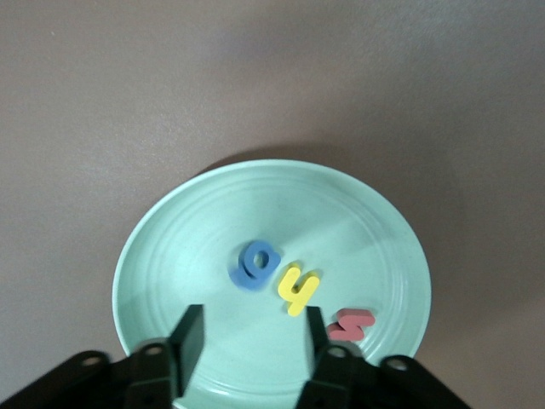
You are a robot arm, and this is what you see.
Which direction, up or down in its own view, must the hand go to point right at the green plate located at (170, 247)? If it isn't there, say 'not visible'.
up

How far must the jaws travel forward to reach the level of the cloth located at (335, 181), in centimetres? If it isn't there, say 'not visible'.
not visible

